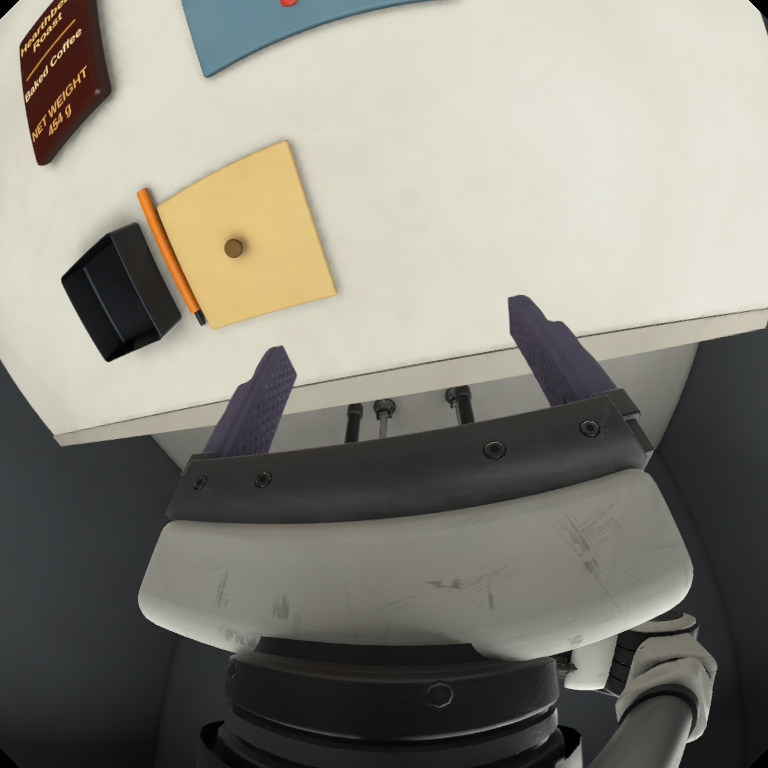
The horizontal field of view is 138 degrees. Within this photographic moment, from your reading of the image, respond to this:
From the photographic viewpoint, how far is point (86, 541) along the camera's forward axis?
0.992 meters

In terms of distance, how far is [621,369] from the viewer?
46.95 inches

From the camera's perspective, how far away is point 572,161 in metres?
0.212

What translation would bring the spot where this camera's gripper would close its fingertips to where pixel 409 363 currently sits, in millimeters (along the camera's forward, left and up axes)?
(217, -24, 1)

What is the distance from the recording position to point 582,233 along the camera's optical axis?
10.05 inches

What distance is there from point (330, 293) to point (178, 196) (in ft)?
0.650

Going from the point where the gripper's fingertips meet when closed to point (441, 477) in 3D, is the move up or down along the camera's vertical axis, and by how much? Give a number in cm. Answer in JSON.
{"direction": "down", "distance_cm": 4.0}

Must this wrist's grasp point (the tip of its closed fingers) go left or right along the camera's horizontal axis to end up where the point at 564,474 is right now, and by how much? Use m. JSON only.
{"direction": "right", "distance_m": 0.027}

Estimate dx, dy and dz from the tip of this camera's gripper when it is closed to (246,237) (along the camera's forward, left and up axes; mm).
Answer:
(121, 141, 122)

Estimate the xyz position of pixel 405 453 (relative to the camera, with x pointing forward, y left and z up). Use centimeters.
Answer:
(6.4, -0.4, -1.4)

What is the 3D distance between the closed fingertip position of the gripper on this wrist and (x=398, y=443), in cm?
9.2

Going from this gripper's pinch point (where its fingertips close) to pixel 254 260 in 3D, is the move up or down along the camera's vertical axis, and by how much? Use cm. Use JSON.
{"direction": "up", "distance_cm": 10.2}

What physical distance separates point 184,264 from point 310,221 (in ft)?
0.506

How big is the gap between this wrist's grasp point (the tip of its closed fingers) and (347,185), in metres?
0.188

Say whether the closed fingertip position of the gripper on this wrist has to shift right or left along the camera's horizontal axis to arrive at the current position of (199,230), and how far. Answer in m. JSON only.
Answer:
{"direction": "left", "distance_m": 0.195}

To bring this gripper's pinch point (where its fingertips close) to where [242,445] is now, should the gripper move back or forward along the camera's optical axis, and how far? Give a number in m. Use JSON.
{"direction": "back", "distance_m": 0.044}

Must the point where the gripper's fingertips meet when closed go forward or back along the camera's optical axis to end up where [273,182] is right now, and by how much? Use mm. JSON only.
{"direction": "forward", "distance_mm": 87}

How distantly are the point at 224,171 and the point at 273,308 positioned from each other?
6.10 inches

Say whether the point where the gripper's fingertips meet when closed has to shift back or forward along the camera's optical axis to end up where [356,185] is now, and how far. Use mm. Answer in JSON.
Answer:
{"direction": "forward", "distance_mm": 97}

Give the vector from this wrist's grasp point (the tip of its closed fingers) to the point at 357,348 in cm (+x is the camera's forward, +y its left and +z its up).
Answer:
(20.7, 3.5, 1.8)
